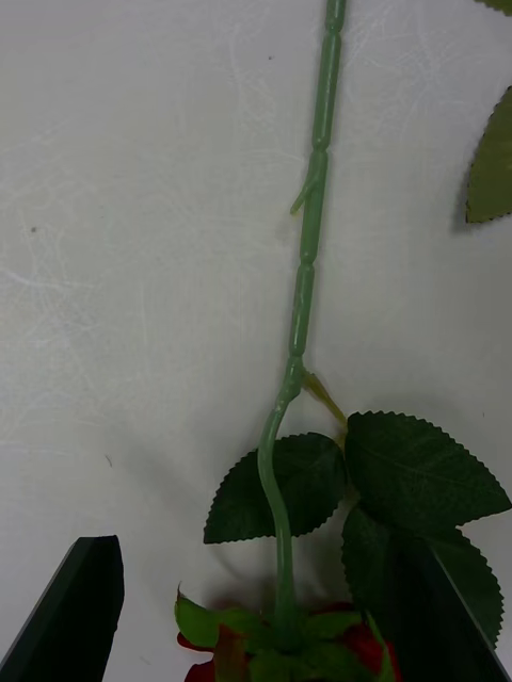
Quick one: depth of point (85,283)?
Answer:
about 13.7 cm
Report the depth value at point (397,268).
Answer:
about 13.6 cm
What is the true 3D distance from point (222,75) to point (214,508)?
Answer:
about 14.3 cm
